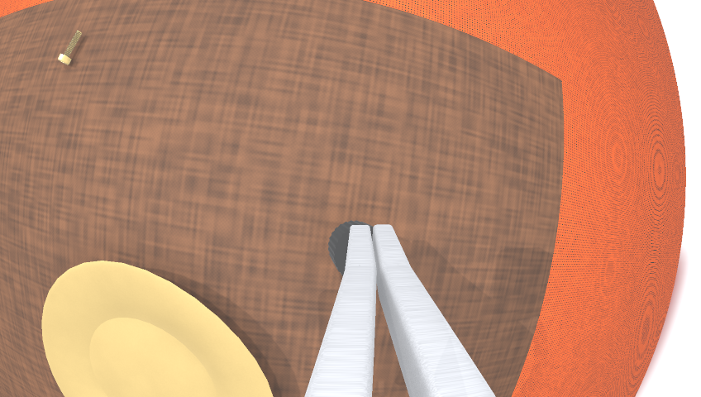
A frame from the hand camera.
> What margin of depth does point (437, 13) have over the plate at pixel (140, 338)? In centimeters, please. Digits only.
101.7
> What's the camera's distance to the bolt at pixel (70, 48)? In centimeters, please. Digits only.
10.2
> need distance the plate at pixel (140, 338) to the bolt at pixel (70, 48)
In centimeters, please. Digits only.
17.7
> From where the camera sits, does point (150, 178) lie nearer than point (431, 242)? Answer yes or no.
yes
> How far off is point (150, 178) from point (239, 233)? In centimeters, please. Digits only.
5.5
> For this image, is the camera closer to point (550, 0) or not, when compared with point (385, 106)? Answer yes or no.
no
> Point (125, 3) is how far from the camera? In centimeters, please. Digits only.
11.3
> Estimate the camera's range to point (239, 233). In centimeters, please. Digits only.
13.3
